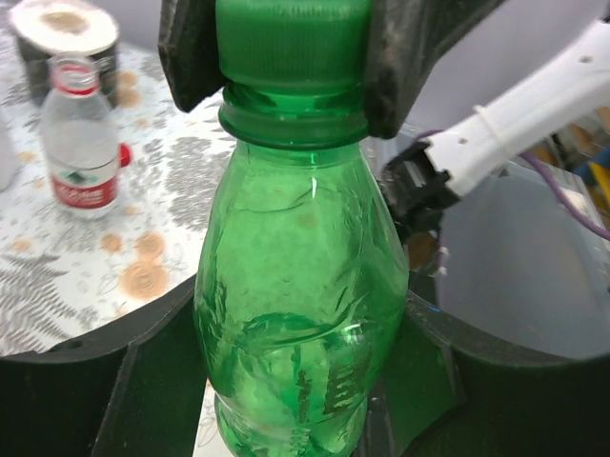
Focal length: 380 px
- From the camera, how far is point (285, 235) (centimeters)? Number only.
= 8.0
- How far away from the viewer does point (571, 69) sit (centimeters)? Number only.
= 33.5
- How far does the camera sit from point (102, 410) (centimeters)? Number only.
= 6.1
- Report the depth value at point (133, 347). [centimeters] Number only.
= 7.4
- Distance from point (180, 83) to point (446, 375) (centimeters)? Number only.
= 7.2
- Which is nearest the camera out of point (138, 146) and point (180, 83)?
= point (180, 83)
- From point (102, 410), how far is point (133, 347) (centimeters)? Number only.
= 1.4
- What's the z-distance of point (446, 375) from the camera (centimeters)? Number only.
= 7.0
